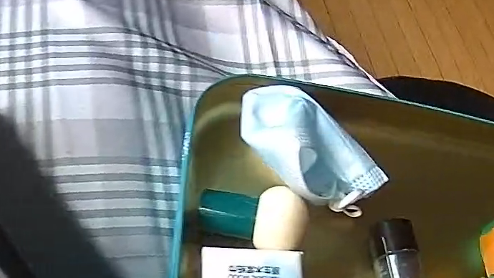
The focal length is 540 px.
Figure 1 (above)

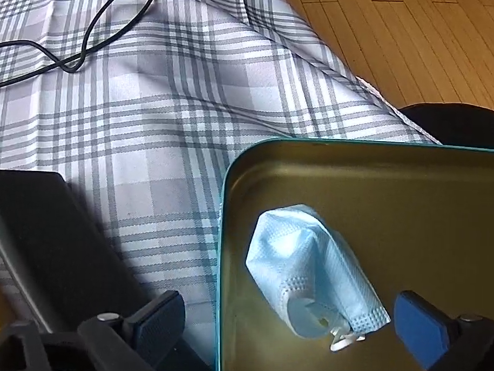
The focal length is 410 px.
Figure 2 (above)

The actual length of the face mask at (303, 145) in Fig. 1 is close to 3 inches.
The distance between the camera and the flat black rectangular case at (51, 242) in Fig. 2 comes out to 7 inches.
